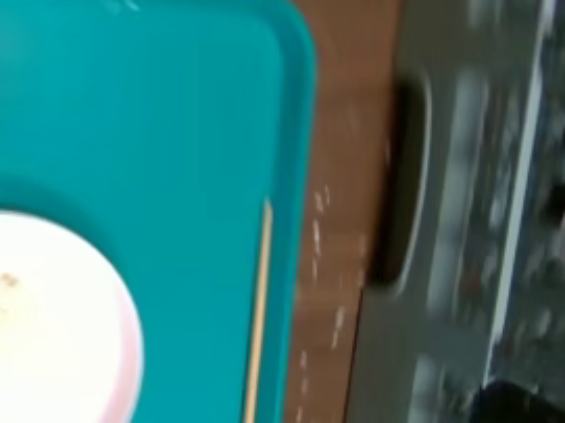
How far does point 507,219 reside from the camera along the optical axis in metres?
0.465

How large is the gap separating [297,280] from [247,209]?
0.074 meters

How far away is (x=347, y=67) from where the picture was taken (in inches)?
18.98

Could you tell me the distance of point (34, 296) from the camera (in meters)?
0.361

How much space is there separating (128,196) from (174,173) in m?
0.033

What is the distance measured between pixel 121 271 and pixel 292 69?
16.8 centimetres

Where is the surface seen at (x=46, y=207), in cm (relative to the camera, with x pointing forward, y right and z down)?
(35.9, -13.0, -0.2)

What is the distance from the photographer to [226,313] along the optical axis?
0.456m

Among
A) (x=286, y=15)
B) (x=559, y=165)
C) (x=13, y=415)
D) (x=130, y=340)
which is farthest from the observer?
(x=559, y=165)

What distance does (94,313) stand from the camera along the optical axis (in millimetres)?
384

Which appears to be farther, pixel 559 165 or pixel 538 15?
pixel 559 165

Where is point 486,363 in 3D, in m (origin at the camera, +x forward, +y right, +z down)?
(0.477, 0.128, 0.097)

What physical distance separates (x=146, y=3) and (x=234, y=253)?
0.559ft

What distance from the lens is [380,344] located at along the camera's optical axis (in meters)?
0.527

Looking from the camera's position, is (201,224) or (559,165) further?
(559,165)

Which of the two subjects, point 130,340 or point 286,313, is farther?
point 286,313

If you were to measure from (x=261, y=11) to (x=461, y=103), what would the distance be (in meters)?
0.152

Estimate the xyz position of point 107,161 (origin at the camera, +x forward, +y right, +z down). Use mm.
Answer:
(376, -100, -28)

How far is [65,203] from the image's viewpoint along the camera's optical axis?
36.6cm

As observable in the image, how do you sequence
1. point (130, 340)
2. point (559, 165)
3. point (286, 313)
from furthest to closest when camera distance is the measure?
point (559, 165), point (286, 313), point (130, 340)

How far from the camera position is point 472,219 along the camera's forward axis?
1.592 ft

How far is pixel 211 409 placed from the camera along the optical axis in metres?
0.465

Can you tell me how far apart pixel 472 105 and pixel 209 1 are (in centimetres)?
19.2
